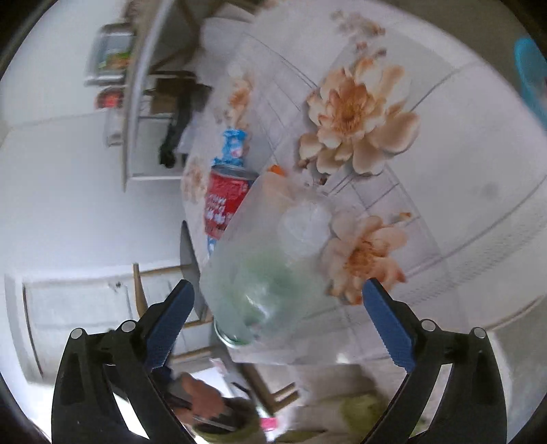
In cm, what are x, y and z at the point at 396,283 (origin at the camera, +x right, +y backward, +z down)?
(8.2, -12.7, 4.0)

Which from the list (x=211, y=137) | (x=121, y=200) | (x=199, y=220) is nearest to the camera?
(x=211, y=137)

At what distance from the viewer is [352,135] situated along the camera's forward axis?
14.7 cm

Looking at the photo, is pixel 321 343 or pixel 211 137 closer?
pixel 321 343

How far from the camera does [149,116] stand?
4.055ft

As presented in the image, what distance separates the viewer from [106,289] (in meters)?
1.196

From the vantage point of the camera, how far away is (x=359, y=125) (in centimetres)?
14.0

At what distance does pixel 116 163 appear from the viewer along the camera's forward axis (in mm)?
1307

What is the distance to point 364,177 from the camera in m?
0.144

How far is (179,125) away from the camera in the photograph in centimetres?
86.3

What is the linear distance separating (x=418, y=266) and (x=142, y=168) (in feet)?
4.967

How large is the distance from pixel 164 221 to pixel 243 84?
148.0 centimetres

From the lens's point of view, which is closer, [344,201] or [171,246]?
[344,201]

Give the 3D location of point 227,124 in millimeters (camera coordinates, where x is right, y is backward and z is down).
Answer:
(-90, -328, -178)

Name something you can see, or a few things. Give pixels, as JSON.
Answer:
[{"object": "red can", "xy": [225, 198]}, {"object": "blue trash bin", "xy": [530, 75]}, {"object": "clear container", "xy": [273, 266]}]

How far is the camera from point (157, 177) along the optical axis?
42.00 inches

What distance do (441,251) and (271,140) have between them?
0.674 feet

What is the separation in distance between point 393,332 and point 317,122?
0.573 feet
